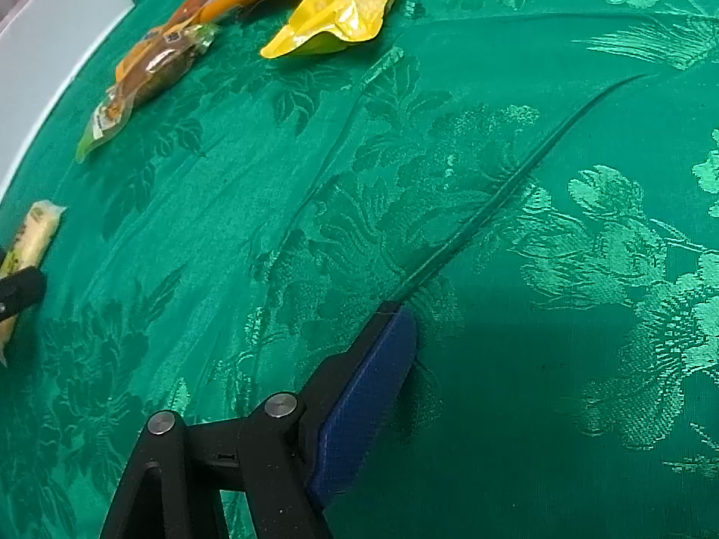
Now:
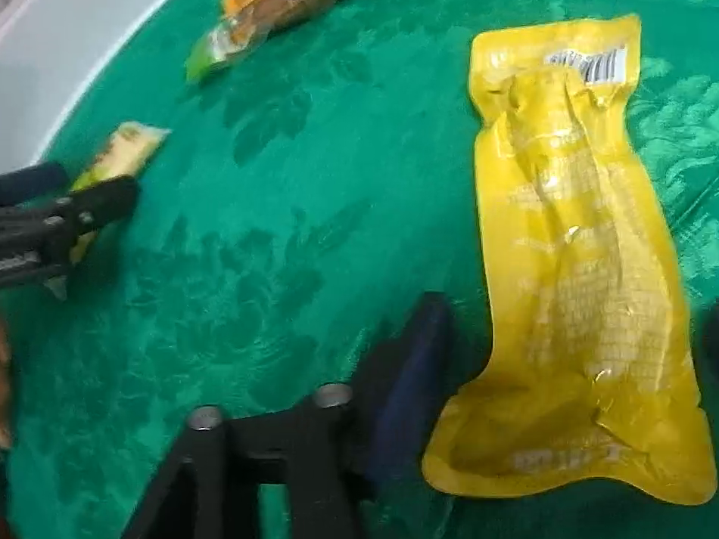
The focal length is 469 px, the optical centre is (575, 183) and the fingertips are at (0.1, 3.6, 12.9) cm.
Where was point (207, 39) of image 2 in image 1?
[93, 116]
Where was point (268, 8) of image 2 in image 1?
[133, 81]
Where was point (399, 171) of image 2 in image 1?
[204, 241]
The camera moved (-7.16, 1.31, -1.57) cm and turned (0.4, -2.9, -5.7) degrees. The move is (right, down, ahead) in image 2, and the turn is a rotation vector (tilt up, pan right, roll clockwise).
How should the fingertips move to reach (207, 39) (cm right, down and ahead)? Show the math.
Match in image 1: (93, 116)
Lens distortion: too large to triangulate
Depth by eye ≈ 19.6 cm
Right of the camera ≈ -20.9 cm
Down from the camera ≈ -8.2 cm
From the fingertips = (right, down, depth) - fingertips = (-20.9, -8.2, 19.6) - (0.1, 3.6, 12.9) = (-21.0, -11.8, 6.7) cm
Between the fingers? no
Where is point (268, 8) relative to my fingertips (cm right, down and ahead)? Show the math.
Match in image 1: (133, 81)
Lens distortion: too large to triangulate
Depth by eye ≈ 20.1 cm
Right of the camera ≈ -16.6 cm
Down from the camera ≈ -9.5 cm
From the fingertips = (right, down, depth) - fingertips = (-16.6, -9.5, 20.1) - (0.1, 3.6, 12.9) = (-16.7, -13.1, 7.2) cm
Between the fingers? no
